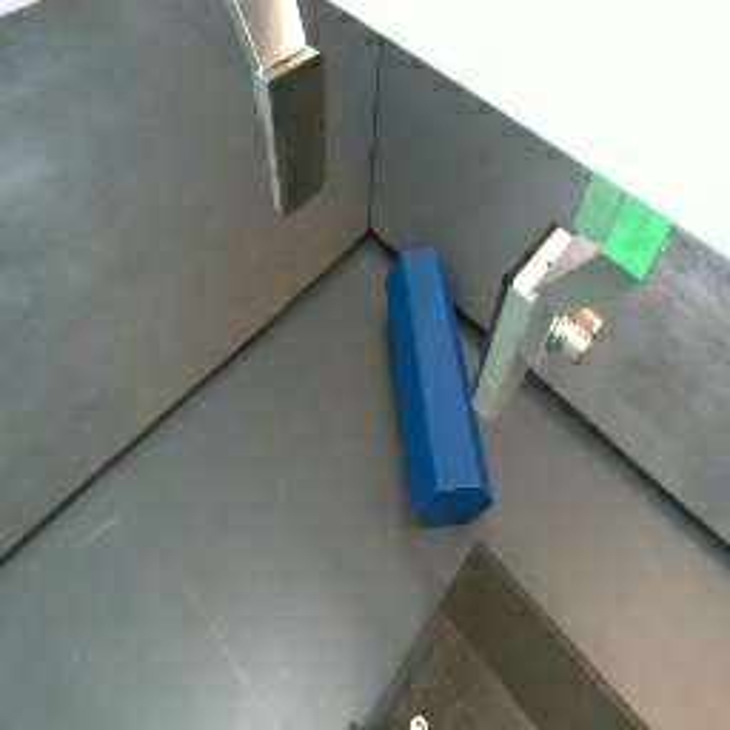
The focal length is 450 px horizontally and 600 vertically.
Comparing point (537,255) with the blue bar @ (432,386), the nearer to the camera is point (537,255).
Measured point to point, point (218,568) and the blue bar @ (432,386) are 0.16 metres apart.
From the look of it, point (526,665) is 0.24 metres from the camera.
The distance from point (477,603) to point (35,483) is 0.28 metres.
Point (58,486) and point (477,603) differ in depth, and the closer of them is point (477,603).
The distance from the camera to point (437,474) is 0.26 metres.
